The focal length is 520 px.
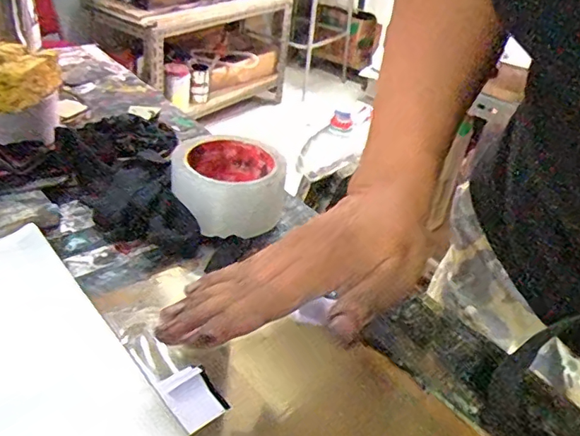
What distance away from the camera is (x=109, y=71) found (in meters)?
0.703

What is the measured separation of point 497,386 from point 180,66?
2048 mm

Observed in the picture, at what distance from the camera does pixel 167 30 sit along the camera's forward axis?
6.409 ft

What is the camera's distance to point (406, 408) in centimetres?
32.7

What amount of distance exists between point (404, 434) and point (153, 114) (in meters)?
0.422

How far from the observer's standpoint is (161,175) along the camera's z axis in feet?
1.522

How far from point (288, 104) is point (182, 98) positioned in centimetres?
85.6

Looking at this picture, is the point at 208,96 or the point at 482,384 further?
the point at 208,96

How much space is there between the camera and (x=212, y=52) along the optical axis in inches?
95.69

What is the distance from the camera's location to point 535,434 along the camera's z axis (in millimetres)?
320

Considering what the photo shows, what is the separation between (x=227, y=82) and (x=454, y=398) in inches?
89.66

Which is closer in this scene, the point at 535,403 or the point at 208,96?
the point at 535,403

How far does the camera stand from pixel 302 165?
1650mm

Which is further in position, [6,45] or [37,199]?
[6,45]

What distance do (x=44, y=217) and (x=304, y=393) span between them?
0.820 feet

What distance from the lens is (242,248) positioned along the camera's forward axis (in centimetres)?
42.5

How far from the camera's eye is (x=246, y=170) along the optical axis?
486mm

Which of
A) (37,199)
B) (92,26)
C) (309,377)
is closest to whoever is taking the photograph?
(309,377)

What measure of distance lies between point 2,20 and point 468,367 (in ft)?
1.981

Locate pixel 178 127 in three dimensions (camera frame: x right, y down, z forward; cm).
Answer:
(-12.8, -10.3, 58.7)

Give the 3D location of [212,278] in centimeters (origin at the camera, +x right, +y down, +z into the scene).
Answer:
(-5.1, 3.9, 33.4)

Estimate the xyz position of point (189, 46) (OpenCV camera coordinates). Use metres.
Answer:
(-0.450, -0.767, 2.293)

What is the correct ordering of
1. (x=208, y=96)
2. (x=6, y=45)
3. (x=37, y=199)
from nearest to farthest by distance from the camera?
(x=37, y=199)
(x=6, y=45)
(x=208, y=96)
